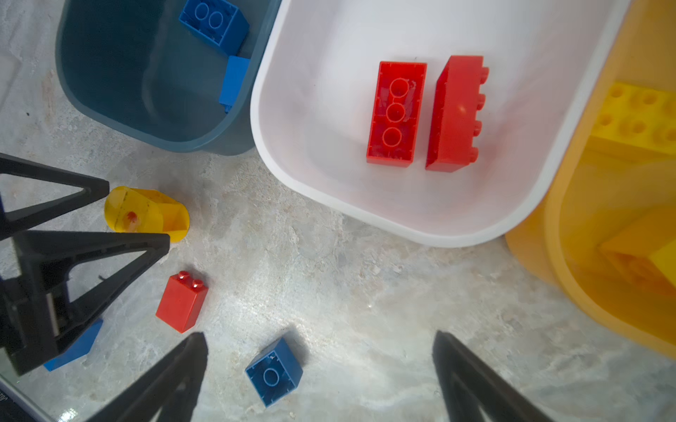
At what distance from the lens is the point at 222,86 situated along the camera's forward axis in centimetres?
20.0

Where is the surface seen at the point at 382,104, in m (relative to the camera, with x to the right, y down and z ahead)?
(0.044, -0.071, 0.169)

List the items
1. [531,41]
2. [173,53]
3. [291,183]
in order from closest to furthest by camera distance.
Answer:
[291,183] < [531,41] < [173,53]

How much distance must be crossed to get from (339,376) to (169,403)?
156 mm

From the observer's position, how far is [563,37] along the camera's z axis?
0.134m

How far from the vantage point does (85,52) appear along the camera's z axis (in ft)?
0.613

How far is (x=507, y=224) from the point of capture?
114 millimetres

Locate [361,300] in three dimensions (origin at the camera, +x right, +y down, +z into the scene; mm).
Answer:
(32, 69, 194)

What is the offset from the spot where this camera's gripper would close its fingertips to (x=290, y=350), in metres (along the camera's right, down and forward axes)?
(-0.025, 0.060, 0.105)

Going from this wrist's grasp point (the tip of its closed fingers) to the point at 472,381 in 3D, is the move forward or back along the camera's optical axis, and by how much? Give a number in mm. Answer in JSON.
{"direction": "back", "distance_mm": 23}

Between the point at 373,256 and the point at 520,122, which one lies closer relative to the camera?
the point at 520,122

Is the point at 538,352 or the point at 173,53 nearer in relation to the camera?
the point at 538,352

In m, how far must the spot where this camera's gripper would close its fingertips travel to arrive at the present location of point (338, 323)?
0.111

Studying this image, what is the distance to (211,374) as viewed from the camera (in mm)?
221

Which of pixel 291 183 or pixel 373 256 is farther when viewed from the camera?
pixel 373 256

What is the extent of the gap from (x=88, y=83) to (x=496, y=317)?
35.5cm

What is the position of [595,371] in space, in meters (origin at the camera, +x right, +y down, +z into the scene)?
(0.187, 0.102, 0.161)

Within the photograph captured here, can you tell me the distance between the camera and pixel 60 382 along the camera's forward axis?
0.260m

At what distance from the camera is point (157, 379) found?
0.070 m

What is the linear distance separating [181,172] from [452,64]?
238 mm

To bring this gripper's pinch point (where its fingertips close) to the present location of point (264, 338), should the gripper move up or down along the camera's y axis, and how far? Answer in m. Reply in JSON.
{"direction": "down", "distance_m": 0.056}

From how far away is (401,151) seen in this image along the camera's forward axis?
0.165 meters

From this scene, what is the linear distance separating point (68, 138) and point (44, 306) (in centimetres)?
23.2

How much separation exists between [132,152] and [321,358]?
26.1 centimetres

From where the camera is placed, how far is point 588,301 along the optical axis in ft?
0.349

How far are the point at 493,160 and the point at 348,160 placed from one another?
0.101m

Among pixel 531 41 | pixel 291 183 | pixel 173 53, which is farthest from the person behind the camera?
pixel 173 53
